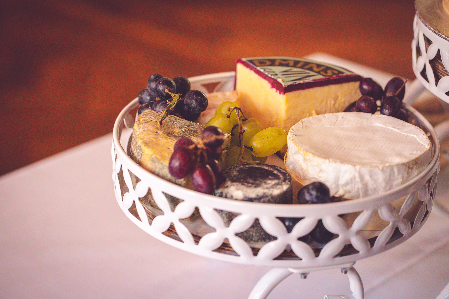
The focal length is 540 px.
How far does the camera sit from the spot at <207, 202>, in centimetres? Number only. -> 38.3
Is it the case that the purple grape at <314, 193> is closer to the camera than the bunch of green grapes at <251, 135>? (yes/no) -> Yes
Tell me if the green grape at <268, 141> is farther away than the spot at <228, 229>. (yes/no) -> Yes
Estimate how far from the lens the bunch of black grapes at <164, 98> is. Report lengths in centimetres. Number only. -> 50.3
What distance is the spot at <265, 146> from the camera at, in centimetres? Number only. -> 47.6
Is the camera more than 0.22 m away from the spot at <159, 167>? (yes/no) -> Yes
